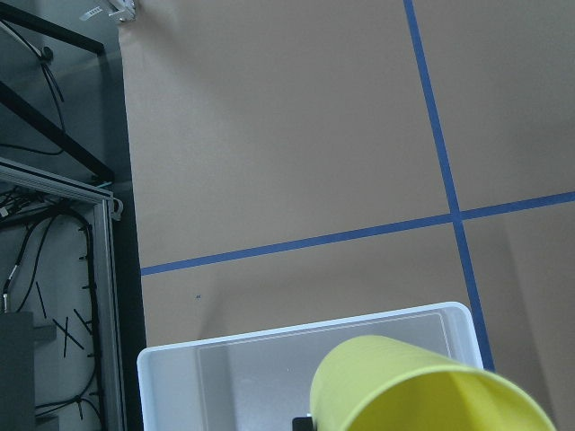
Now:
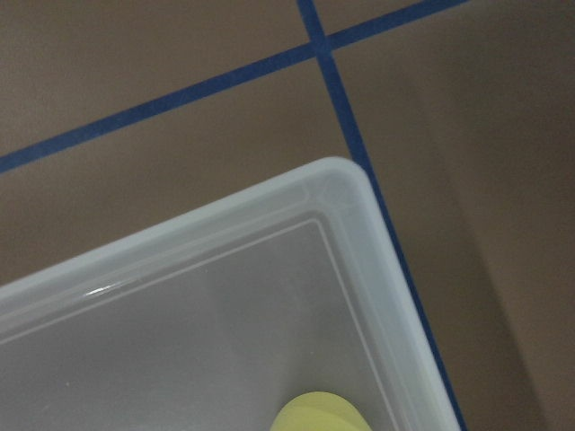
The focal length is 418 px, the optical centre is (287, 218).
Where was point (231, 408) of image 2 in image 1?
hidden
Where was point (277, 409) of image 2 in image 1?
hidden
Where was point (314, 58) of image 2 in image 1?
[452, 223]
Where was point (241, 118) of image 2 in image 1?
[403, 249]
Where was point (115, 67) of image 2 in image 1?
[339, 209]
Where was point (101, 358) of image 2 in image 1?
[307, 362]
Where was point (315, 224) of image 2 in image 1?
[439, 316]
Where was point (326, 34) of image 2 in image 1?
[460, 210]
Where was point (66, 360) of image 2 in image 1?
[289, 358]
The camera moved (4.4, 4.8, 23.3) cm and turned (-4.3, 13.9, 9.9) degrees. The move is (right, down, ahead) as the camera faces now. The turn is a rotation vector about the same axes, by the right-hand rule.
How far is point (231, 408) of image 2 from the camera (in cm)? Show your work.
Match in image 1: hidden, so can't triangulate
Depth by eye ≈ 25.3 cm
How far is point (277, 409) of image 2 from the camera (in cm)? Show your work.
Match in image 1: hidden, so can't triangulate
Depth by eye ≈ 25.2 cm
